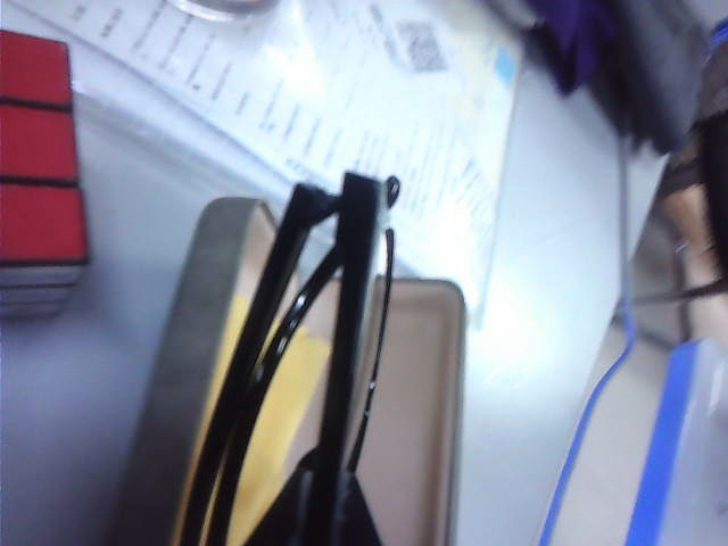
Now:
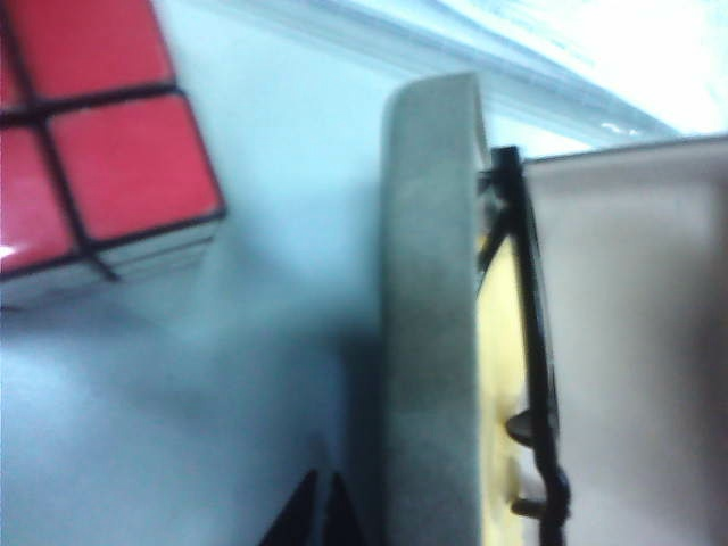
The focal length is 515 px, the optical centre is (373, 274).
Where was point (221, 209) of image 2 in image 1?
[85, 259]
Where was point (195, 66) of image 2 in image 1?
[92, 177]
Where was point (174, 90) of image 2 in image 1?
[75, 187]
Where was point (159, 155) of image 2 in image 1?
[54, 219]
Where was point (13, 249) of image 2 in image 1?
out of view
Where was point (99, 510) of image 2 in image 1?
out of view
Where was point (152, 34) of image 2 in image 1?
[70, 154]
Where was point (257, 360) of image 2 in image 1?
[81, 401]
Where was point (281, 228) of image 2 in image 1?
[130, 301]
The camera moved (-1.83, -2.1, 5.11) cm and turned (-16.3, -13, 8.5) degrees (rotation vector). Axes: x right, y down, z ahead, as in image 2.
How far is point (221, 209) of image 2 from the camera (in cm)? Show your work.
Match in image 1: (85, 259)
Lens distortion: small
Without the rotation = (85, 259) rotated by (16.3, 13, -8.5) degrees = (206, 149)
Disparity in y = 149 - 209 = -60 px
Pixels from centre = 149 - 274 = -125 px
Depth = (focal length * move down - pixels from centre * move ahead) / disparity = (515 * (-2.1) - (-125) * 5.11) / (-60) = (-1081.5 - (-638.75)) / (-60) = -442.75 / (-60) = 7.4 cm
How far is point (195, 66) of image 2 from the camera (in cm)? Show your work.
Match in image 1: (92, 177)
Lens distortion: small
Without the rotation = (92, 177) rotated by (16.3, 13, -8.5) degrees = (191, 66)
Disparity in x = 191 - 195 = -4 px, too small to triangulate
Depth by eye: about 12.6 cm
